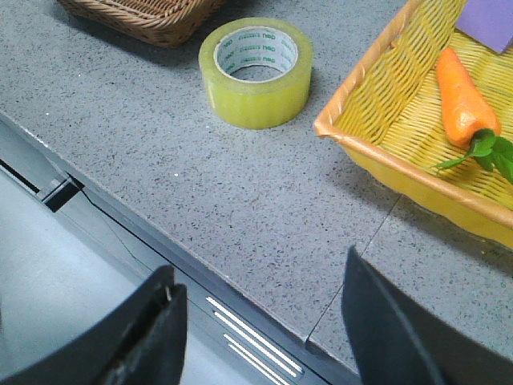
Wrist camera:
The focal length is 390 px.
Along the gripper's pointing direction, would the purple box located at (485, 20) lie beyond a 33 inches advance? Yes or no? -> no
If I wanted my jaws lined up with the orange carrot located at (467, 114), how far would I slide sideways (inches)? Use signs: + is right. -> 6.7
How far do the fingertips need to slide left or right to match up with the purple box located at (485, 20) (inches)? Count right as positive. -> 9.3
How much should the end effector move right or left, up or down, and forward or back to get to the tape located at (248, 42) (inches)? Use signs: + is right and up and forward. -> (-0.4, 2.5, 13.6)
